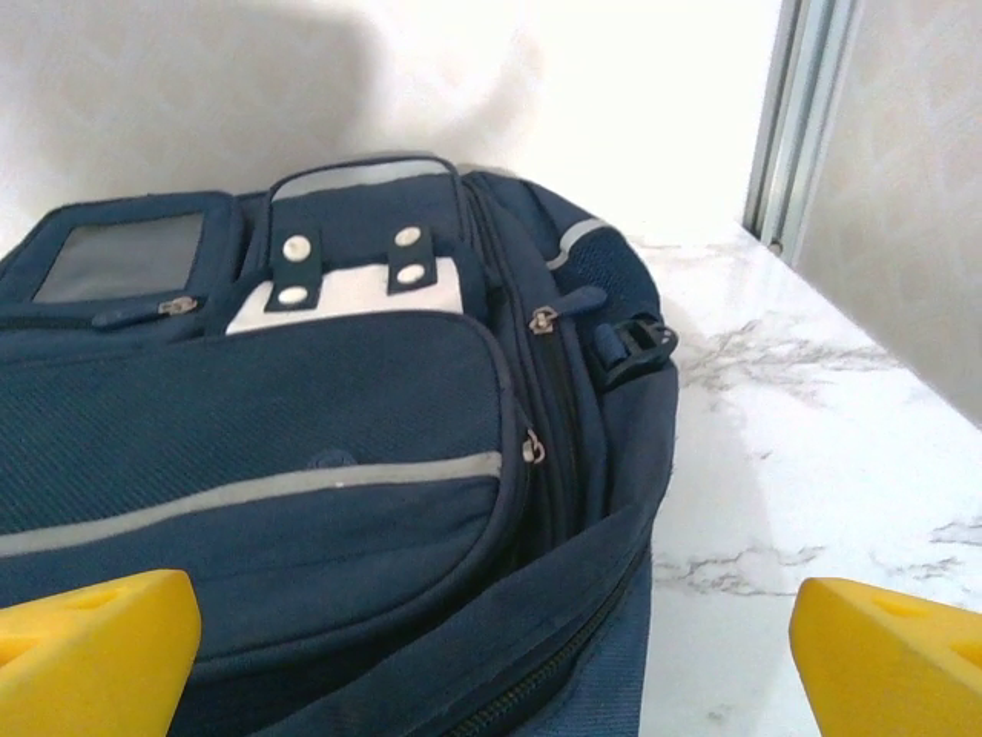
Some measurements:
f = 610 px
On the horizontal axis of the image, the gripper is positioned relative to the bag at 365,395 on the right.
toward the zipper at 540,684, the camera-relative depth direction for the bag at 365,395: closer
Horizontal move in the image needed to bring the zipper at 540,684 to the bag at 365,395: left.
